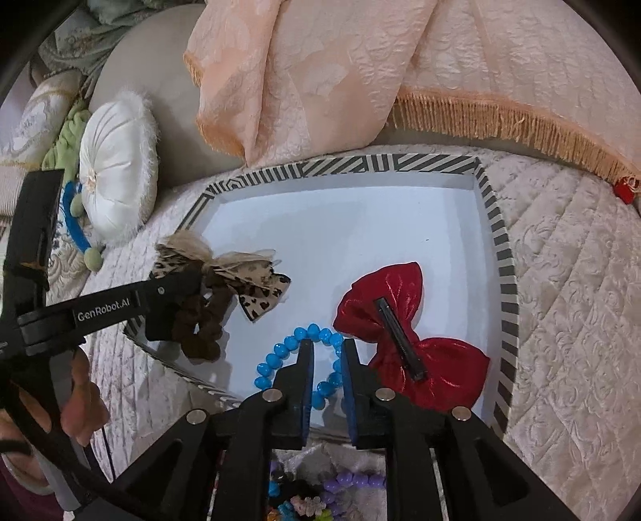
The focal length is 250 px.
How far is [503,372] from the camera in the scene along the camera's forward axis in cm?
9.6

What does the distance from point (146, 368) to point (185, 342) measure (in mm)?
105

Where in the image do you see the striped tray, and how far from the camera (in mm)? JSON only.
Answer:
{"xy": [503, 257], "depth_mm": 125}

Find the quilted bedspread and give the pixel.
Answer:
(561, 281)

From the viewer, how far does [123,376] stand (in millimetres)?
217

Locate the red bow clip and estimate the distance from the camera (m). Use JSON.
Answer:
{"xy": [401, 321], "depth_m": 0.139}

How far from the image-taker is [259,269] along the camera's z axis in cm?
19.1

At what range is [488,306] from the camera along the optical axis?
13.7 cm

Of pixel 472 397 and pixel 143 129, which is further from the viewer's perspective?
pixel 143 129

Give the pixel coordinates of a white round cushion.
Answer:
(116,168)

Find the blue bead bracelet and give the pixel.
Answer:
(281, 353)

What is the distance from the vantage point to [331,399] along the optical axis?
0.468 ft

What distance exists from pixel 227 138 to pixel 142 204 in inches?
8.91

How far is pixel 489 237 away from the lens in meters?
0.149

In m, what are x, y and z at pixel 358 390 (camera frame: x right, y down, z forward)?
(0.012, 0.036, 0.079)

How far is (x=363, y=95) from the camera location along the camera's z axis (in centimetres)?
21.5

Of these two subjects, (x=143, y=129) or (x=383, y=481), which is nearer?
(x=383, y=481)

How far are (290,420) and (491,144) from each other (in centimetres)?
33.9

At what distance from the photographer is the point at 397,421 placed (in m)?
0.061

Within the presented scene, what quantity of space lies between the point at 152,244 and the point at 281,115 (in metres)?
0.311

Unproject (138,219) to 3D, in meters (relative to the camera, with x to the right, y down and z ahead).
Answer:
(-0.387, -0.136, 0.401)

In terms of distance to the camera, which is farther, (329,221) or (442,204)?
(329,221)

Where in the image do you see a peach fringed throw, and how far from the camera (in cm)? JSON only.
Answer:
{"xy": [321, 80], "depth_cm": 22.3}
